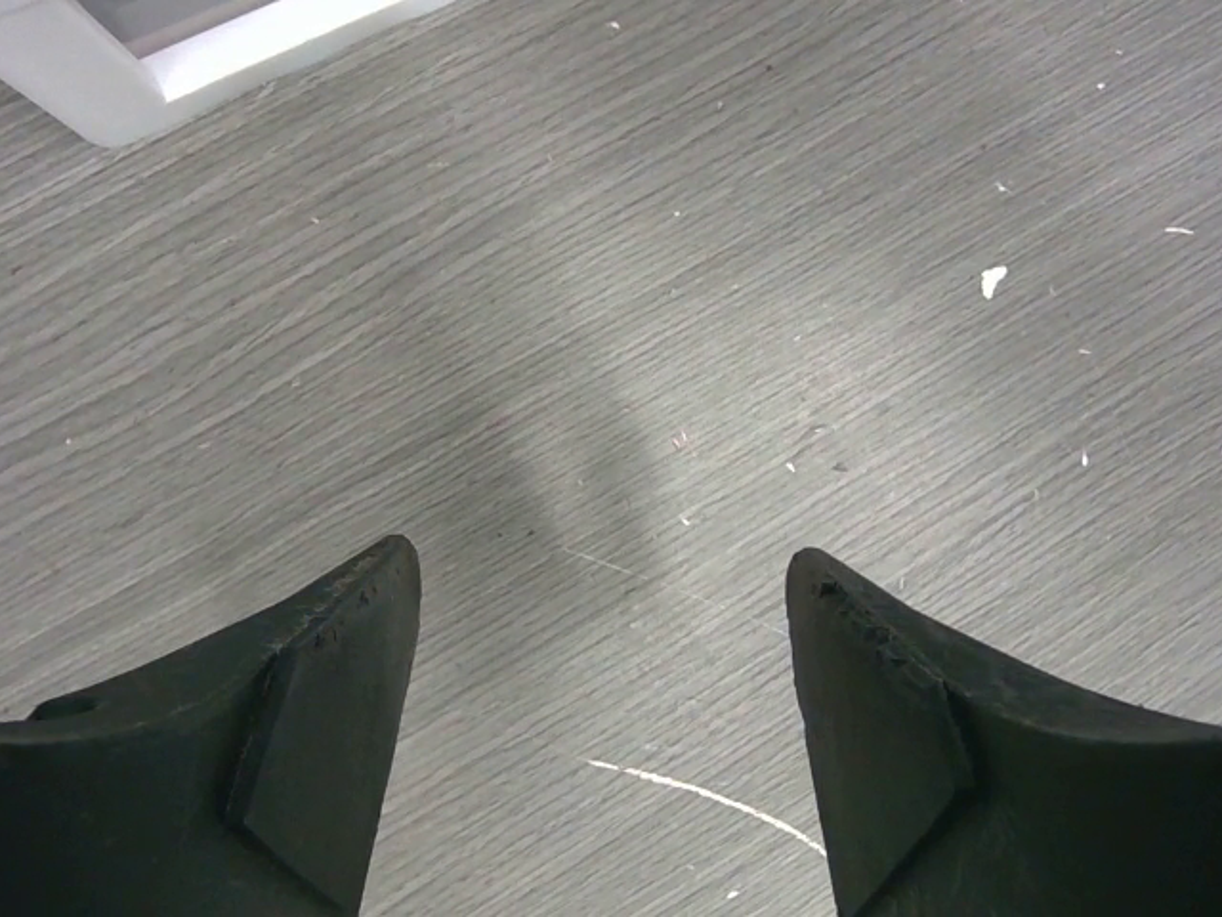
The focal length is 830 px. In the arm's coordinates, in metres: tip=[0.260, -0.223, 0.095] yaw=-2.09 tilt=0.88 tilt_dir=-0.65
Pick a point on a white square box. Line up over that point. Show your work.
White square box: at (125, 65)
Spot straight below the gripper: (556, 528)
Offset right in the image: about -0.099 m
Offset up in the image: about 0.107 m
Image right, in the arm's axes = (cos(yaw), sin(yaw)) = (cos(-2.09), sin(-2.09)) = (-0.496, -0.868)
Image up, in the arm's axes = (-sin(yaw), cos(yaw)) = (0.868, -0.496)
Move = offset right * image right + offset up * image up = -0.099 * (-0.496, -0.868) + 0.107 * (0.868, -0.496) = (0.142, 0.033) m
Target = tip + move = (0.260, -0.223) + (0.142, 0.033) = (0.402, -0.190) m
Distance to move = sqrt(0.142^2 + 0.033^2) = 0.146 m
Lined up before moving (within 0.02 m)? 0.146 >= 0.02, so no
